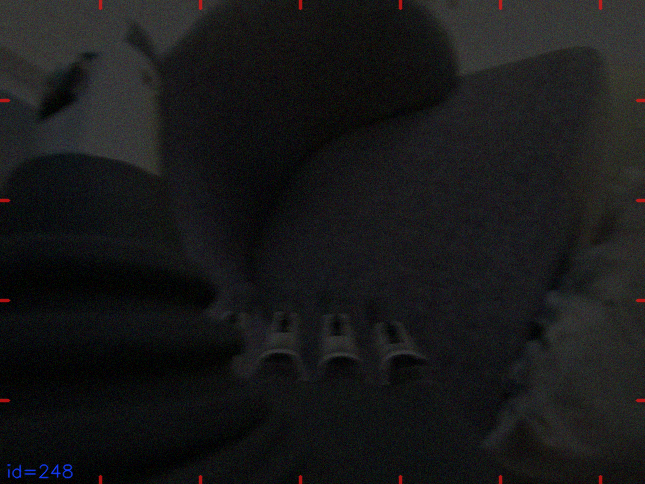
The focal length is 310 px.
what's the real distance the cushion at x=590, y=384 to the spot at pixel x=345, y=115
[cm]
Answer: 55.9
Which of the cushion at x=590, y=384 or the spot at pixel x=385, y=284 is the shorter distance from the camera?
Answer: cushion at x=590, y=384
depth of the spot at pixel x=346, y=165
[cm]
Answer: 63.8
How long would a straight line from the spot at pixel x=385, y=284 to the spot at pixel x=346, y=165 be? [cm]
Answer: 28.9
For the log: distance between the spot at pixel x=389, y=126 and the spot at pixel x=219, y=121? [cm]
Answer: 37.5
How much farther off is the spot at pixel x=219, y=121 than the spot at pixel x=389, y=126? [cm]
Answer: 11.6
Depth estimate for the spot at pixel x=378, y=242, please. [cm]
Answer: 47.5
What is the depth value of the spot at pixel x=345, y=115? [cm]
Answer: 67.3
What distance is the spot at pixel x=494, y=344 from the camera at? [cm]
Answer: 33.4
